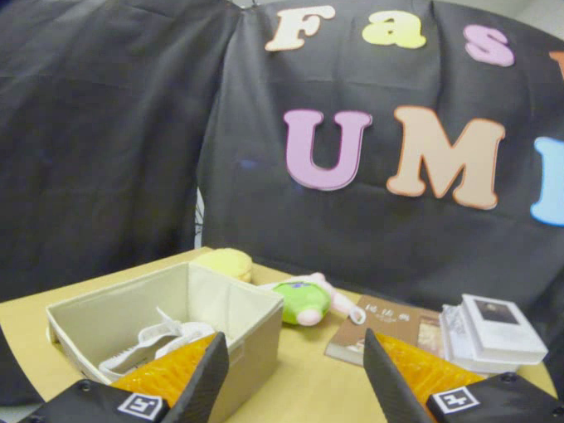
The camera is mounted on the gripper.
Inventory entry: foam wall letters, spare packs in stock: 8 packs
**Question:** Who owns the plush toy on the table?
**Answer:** Can't tell from the photo.

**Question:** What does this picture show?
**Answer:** It shows a gripper's two orange-padded fingers in front of a table with an open box, a plush toy, a brown book and other items, with a dark lettered curtain behind.

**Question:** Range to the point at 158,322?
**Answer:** 38.5 cm, roughly.

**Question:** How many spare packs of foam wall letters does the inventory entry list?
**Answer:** The entry lists 8 packs.

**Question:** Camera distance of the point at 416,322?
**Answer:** The depth is 51.8 cm.

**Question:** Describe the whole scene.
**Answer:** A light wooden table holds an open pale box with white items inside, a green and pink plush toy, a brown book and a white boxy item. Behind it hangs a black curtain with large colourful letters on it. Two gripper fingers with orange pads and black-and-white markers reach in from the bottom of the view.

